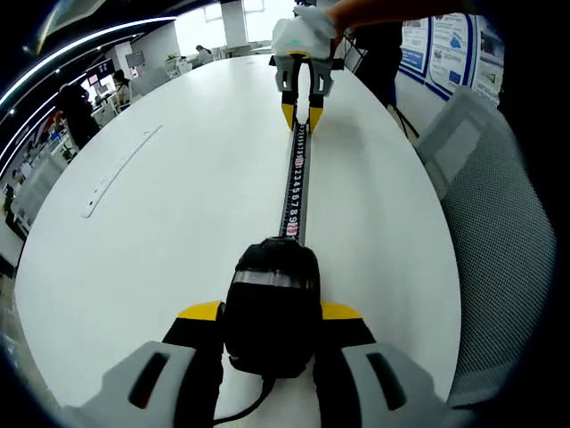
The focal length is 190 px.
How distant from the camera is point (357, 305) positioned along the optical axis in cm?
13.9

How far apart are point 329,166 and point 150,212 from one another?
0.808ft

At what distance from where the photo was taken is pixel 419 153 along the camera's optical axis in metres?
0.27

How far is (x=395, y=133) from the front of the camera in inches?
11.85

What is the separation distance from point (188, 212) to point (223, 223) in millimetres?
50

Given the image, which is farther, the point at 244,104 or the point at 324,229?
the point at 244,104

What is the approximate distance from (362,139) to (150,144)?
42.7cm

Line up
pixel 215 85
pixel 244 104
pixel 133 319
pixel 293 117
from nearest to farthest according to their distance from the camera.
pixel 133 319, pixel 293 117, pixel 244 104, pixel 215 85

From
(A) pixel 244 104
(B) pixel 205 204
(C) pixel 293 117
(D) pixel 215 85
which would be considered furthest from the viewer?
(D) pixel 215 85

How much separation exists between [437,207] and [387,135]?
175 mm

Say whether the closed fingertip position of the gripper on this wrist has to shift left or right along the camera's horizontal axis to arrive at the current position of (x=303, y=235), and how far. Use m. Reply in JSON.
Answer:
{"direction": "right", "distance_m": 0.021}

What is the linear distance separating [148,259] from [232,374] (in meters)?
0.15

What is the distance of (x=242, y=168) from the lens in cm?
24.3

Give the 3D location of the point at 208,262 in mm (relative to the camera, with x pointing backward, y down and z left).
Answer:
(-168, 43, 66)

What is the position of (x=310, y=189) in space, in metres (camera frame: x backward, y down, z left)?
(-0.215, -0.033, -0.038)

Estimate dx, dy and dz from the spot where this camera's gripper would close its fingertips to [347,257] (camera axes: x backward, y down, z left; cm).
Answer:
(-5.0, -2.2, -6.2)

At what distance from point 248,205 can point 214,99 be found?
1.396 feet

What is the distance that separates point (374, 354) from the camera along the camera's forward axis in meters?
0.05

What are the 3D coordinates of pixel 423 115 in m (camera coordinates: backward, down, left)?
(-1.560, -1.283, -1.828)

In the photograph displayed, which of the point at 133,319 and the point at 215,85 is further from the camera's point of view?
the point at 215,85

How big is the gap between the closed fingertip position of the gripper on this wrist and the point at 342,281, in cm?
6.5

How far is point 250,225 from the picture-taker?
0.624ft

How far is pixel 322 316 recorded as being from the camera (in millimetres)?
86

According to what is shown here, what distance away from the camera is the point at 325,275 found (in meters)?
0.16

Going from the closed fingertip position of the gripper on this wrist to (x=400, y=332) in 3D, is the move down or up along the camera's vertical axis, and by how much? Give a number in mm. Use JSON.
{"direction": "down", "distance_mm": 43}

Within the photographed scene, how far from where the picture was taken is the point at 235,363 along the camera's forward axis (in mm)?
72
